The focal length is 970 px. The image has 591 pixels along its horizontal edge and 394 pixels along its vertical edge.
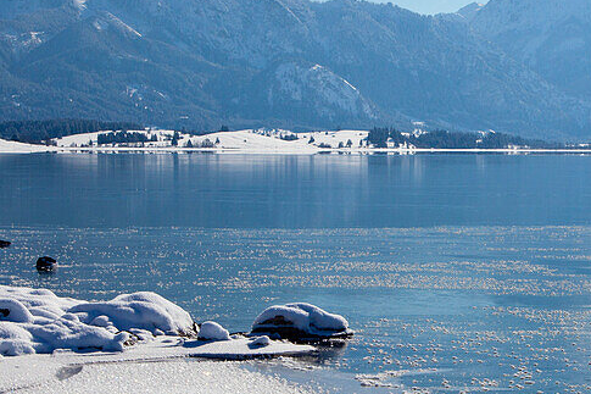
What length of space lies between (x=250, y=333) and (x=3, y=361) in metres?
9.14

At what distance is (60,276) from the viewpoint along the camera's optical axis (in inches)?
2069

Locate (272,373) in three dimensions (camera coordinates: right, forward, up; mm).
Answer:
(-714, 31068, -5660)

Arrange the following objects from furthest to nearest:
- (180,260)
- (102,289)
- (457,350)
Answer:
(180,260), (102,289), (457,350)

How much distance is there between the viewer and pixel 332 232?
77703 mm

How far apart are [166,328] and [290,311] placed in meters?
4.65

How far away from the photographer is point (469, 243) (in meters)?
68.9

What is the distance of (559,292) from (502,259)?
13.2 meters

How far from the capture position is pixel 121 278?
2037 inches

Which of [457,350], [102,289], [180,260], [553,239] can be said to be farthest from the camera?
[553,239]

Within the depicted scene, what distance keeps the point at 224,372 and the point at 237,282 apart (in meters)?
19.8

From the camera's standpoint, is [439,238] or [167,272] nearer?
[167,272]

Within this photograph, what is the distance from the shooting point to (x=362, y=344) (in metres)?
35.5

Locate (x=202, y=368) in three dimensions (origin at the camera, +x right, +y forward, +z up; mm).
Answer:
(-2896, 31020, -5456)

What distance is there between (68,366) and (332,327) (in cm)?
1008

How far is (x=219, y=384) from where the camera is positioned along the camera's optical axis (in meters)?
29.1

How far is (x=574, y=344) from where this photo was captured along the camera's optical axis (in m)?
34.2

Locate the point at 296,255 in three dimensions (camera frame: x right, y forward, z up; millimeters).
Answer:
(129, 62304, -3774)

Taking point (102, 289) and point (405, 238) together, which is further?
point (405, 238)

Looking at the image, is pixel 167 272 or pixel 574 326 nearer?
pixel 574 326

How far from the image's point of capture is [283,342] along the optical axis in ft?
117

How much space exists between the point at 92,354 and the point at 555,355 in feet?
51.6

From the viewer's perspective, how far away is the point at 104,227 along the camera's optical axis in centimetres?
8028
